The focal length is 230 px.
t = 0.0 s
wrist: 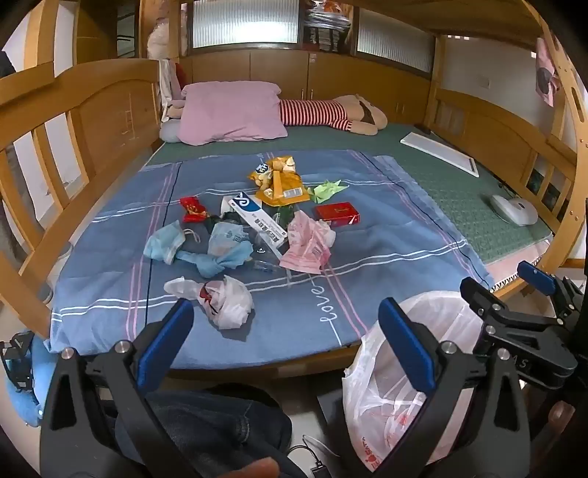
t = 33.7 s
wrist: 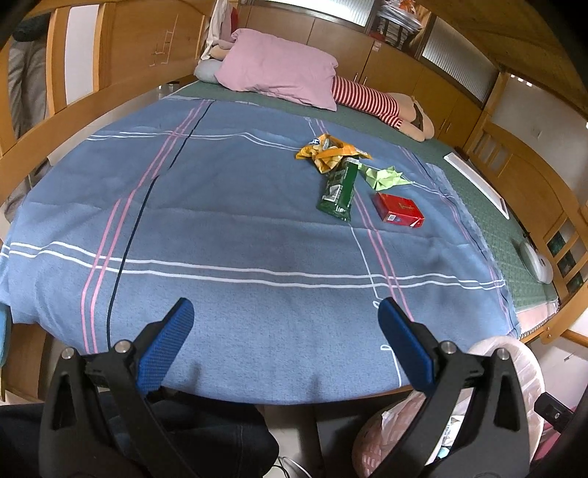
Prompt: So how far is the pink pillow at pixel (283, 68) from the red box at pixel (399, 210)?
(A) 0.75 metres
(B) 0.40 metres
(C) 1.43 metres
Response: A

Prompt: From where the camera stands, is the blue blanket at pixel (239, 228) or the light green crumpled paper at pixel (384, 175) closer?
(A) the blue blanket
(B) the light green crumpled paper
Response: A

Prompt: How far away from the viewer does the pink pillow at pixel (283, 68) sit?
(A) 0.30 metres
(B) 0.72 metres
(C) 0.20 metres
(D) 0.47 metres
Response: B

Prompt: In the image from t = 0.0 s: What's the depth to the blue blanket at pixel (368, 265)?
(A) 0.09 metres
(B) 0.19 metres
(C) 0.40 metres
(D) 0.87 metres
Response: C

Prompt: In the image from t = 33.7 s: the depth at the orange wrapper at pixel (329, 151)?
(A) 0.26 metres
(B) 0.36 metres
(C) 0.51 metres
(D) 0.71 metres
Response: B

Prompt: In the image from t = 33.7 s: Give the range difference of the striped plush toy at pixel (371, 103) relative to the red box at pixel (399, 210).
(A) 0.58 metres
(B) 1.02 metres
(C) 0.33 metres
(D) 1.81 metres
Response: A

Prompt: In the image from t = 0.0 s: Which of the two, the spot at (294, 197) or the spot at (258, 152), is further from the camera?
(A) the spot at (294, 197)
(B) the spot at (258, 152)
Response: B

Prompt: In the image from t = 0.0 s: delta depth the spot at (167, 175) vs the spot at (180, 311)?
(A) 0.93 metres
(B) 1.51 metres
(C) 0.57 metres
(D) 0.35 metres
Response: C

